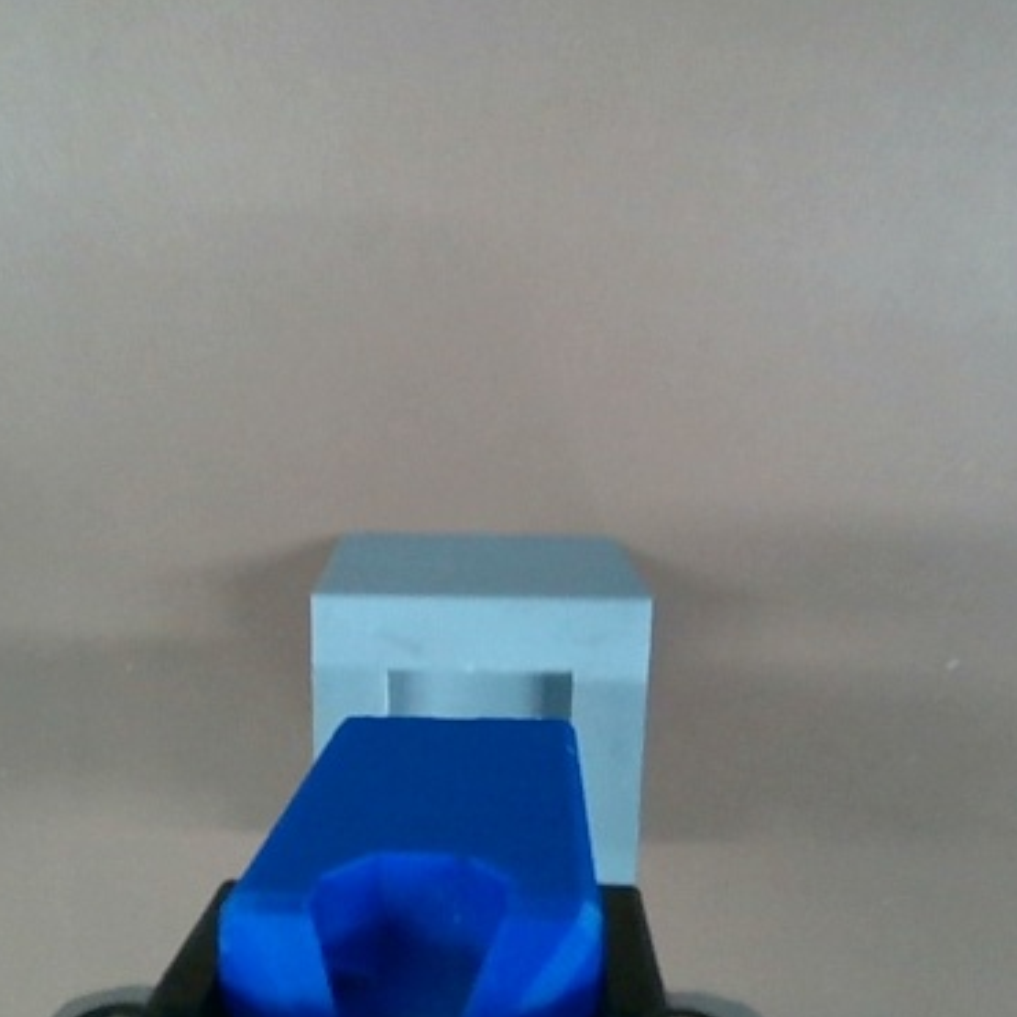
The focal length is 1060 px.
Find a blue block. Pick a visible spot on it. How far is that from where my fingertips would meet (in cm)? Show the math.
Where the fingertips would meet: at (443, 915), depth ≈ 15.5 cm
Blue block: at (408, 935), depth ≈ 14.0 cm
Ahead = object depth − fingertip depth = 14.0 − 15.5 = -1.5 cm
Right of the fingertips ≈ -0.4 cm
Down from the fingertips ≈ -0.2 cm
Total distance = √(ahead² + right² + down²) = √((-1.5)² + (-0.4)² + (-0.2)²) = 1.6 cm
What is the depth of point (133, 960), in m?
0.384
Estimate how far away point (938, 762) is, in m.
0.385
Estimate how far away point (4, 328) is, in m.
0.332
